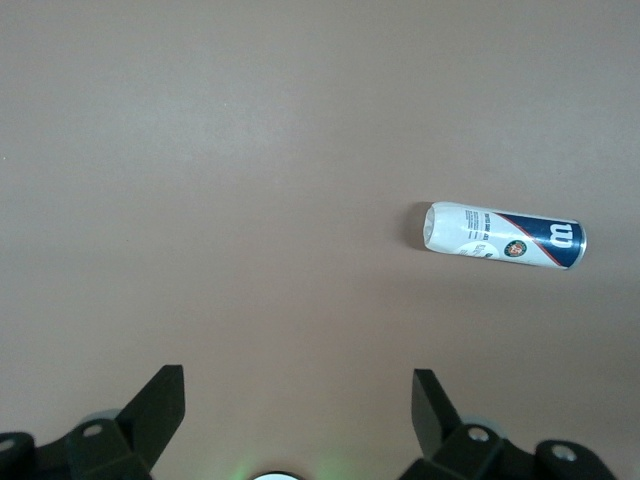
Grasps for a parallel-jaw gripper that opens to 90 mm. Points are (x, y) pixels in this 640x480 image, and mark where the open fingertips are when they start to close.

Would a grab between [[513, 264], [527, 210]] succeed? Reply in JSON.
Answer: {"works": true}

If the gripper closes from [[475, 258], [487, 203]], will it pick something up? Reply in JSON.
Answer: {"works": true}

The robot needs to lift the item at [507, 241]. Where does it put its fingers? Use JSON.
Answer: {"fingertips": [[494, 264], [507, 204]]}

